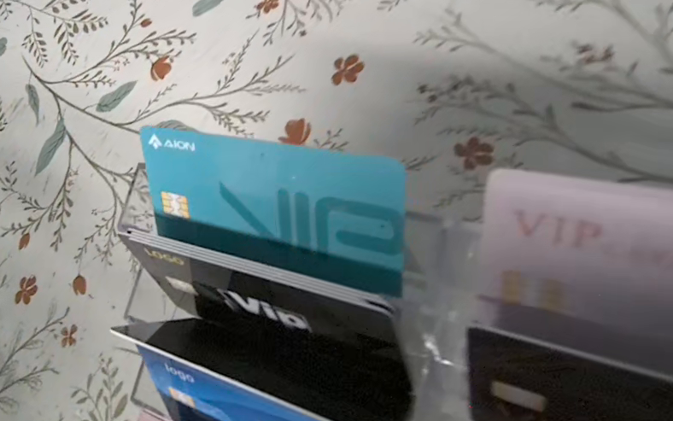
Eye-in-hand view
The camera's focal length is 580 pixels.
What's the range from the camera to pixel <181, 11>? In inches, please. The camera is 13.9 in from pixel <181, 11>.
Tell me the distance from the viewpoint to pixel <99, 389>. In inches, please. Around 10.6 in.
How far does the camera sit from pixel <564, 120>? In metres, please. It's roughly 0.267 m from the lens.
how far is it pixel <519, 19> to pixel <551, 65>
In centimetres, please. Roughly 2.7 cm.
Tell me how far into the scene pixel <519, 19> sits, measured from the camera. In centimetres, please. The camera is 29.0 cm from pixel <519, 19>.
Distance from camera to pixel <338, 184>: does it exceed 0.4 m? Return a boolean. false
